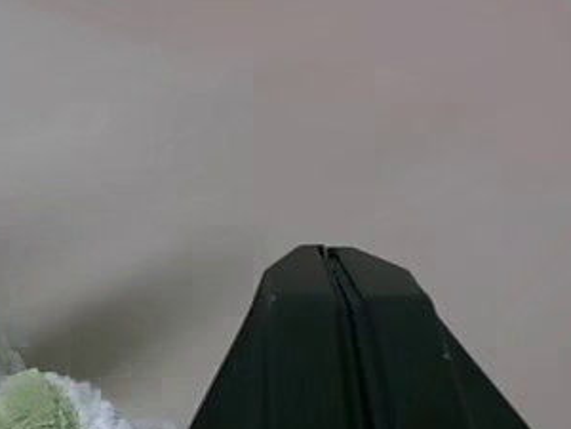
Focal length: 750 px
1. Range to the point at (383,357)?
6.9 cm.
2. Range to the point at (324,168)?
31.3 cm.
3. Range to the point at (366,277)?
8.0 cm.
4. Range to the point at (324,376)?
6.6 cm.
